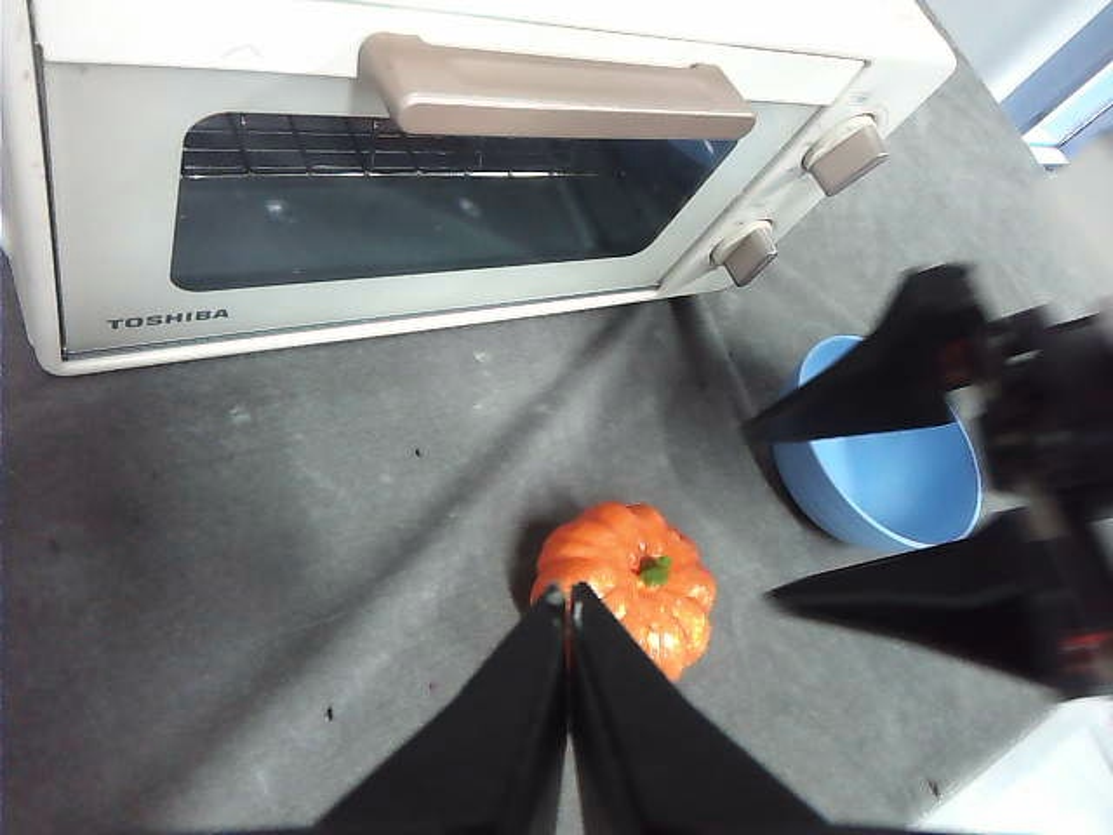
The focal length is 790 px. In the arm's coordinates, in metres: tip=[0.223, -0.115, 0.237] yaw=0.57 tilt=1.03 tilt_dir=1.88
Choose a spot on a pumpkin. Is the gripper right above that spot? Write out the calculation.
Pumpkin: pixel (628, 583)
Going straight down, the gripper lands at: (334, 804)
Error right in the picture: about 0.103 m
Error up in the picture: about 0.085 m
Picture right, in the arm's axes = (cos(yaw), sin(yaw)) = (cos(0.57), sin(0.57)) = (0.842, 0.540)
Picture up, in the arm's axes = (-sin(yaw), cos(yaw)) = (-0.540, 0.842)
Move = error right * picture right + error up * picture up = 0.103 * (0.842, 0.540) + 0.085 * (-0.540, 0.842) = (0.041, 0.127) m
Target = tip + move = (0.223, -0.115) + (0.041, 0.127) = (0.264, 0.012) m
Length of the move = sqrt(0.041^2 + 0.127^2) = 0.133 m
Lined up (within 0.02 m)? 0.133 >= 0.02, so no
